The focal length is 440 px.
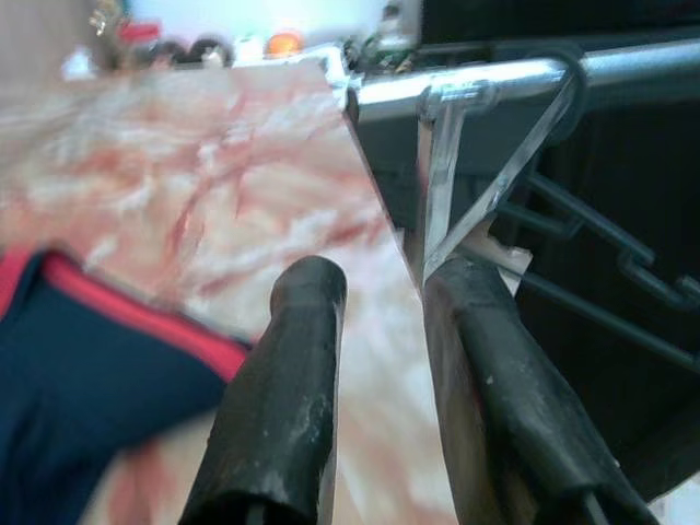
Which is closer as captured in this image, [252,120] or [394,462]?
[394,462]

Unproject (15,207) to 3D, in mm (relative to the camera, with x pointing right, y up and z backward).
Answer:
(-257, 41, -332)

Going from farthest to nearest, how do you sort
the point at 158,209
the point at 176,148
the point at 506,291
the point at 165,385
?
the point at 176,148, the point at 158,209, the point at 165,385, the point at 506,291

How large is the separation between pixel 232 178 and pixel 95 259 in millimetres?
122

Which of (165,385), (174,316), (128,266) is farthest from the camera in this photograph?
(128,266)

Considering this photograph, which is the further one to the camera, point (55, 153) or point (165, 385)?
point (55, 153)

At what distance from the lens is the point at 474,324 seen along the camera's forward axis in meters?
0.07

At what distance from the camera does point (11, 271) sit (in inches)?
9.15

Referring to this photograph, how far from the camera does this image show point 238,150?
0.40 meters

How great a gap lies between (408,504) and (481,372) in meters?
0.10

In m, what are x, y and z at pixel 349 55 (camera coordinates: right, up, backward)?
(-0.001, 0.576, -1.222)

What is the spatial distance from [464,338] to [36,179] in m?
0.43

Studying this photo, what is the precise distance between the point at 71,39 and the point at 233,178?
2.987 ft

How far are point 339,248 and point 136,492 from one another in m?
0.16

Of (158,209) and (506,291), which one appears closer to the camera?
(506,291)

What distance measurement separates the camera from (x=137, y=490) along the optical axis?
149 mm

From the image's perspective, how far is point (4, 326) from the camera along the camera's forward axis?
8.28 inches

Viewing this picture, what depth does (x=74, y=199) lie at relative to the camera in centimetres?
33.6

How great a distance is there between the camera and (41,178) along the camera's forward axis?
37.5 centimetres

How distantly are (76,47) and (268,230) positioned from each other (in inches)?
39.25

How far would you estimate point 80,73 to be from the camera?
0.94m

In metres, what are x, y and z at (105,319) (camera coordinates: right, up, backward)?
(-0.120, -0.029, -0.213)

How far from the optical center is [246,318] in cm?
21.3
